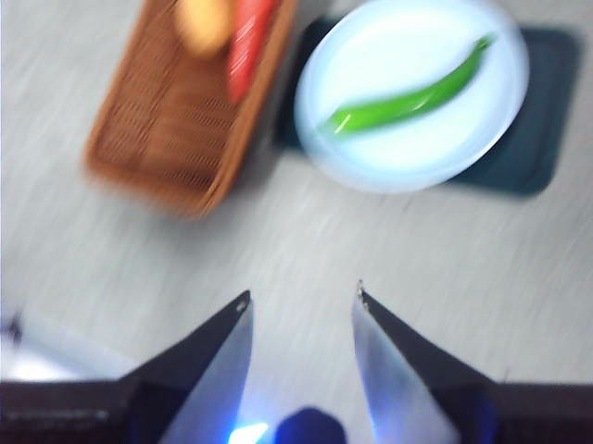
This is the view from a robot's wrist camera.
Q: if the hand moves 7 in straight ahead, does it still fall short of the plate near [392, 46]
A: Yep
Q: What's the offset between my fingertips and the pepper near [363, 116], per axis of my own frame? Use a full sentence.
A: The three-part move needed to put the fingertips on the pepper near [363, 116] is 2.2 in to the right, 0.9 in up and 11.4 in forward.
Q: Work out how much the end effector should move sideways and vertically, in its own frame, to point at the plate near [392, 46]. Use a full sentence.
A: The in-plane displacement from the gripper axis to the plate near [392, 46] amounts to 3.4 in to the right and 3.3 in up.
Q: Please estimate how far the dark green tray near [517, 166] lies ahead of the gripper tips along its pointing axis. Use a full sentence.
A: To be level with the dark green tray, the gripper must still advance 9.7 in.
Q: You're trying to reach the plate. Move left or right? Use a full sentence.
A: Measured against the claw, the plate lies right.
